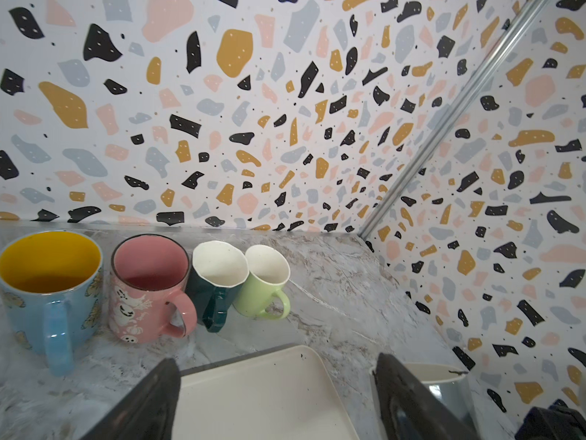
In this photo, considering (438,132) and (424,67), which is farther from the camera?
(438,132)

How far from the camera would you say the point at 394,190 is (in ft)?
2.782

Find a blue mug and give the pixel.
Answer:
(49,290)

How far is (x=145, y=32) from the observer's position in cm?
33.3

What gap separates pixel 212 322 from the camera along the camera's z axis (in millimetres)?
307

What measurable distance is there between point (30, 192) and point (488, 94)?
1.028 m

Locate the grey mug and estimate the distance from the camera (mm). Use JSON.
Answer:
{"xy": [441, 384], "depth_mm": 188}

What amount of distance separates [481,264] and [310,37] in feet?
2.180

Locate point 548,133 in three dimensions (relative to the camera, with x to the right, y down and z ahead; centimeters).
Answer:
(58.8, -18.6, 61.6)

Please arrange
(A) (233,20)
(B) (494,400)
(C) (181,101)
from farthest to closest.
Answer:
(B) (494,400) > (C) (181,101) > (A) (233,20)

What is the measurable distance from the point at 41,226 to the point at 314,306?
518 mm

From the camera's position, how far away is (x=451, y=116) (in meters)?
0.738

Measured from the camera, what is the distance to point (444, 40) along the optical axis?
1.925ft

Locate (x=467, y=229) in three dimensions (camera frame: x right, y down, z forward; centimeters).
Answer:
(48.1, 2.6, 71.1)

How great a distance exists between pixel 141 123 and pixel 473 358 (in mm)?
922

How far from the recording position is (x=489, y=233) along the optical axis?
0.676 m

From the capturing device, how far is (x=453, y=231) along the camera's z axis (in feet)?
2.415

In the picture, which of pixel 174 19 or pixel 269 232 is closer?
pixel 174 19

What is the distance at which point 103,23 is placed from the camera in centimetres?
30.8
